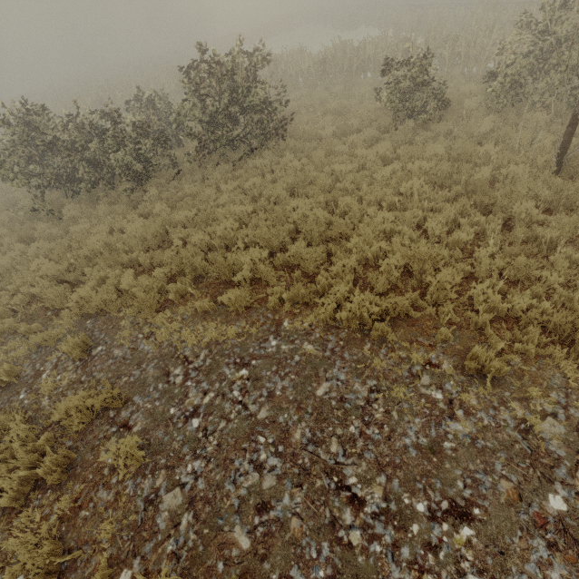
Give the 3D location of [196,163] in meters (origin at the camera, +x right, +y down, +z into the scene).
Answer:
(-3.63, -4.91, 11.33)

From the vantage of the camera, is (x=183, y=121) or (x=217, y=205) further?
(x=183, y=121)

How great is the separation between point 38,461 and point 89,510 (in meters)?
1.29

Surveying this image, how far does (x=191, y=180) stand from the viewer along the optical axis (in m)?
10.5

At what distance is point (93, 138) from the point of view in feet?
34.0

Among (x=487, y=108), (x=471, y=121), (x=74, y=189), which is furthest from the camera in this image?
(x=74, y=189)

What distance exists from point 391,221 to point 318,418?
500 cm

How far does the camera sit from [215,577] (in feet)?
10.8

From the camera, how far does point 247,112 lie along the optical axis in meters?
10.4

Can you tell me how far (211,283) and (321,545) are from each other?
5.18m

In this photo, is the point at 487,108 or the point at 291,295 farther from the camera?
the point at 487,108

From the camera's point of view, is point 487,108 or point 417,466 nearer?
point 417,466

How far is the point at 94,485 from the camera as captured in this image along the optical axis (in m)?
4.22

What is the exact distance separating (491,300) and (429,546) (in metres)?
3.58

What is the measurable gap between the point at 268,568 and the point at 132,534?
184 centimetres

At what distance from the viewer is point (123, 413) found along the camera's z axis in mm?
4941

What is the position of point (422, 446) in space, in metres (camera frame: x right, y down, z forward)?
(1.73, 2.04, 3.79)

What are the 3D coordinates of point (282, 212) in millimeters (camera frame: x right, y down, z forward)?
(-178, -1984, 7503)

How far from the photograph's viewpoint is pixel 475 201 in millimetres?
6563

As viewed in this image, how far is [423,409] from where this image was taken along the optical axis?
4.09m

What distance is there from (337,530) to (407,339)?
286 centimetres

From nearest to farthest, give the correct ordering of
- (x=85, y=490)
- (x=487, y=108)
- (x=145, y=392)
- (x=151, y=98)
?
(x=85, y=490)
(x=145, y=392)
(x=487, y=108)
(x=151, y=98)
